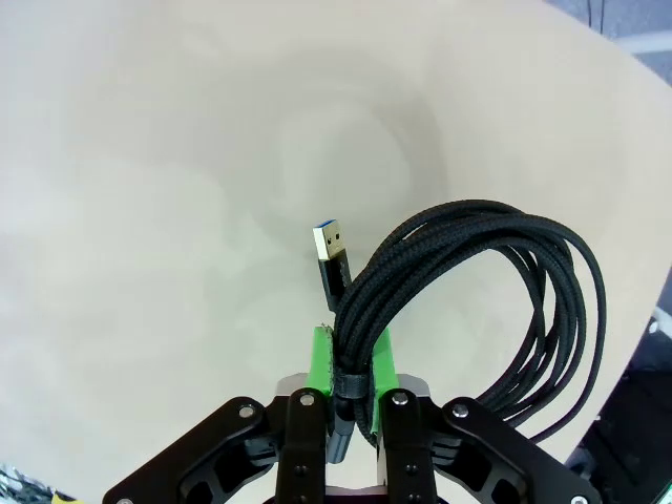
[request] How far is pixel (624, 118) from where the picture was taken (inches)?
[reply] 8.5
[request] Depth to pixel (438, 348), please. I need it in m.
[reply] 0.269
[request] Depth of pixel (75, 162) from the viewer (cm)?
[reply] 21.3
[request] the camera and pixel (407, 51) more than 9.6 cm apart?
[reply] Yes
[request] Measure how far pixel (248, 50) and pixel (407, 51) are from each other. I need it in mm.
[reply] 94
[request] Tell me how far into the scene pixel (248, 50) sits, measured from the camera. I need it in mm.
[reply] 198
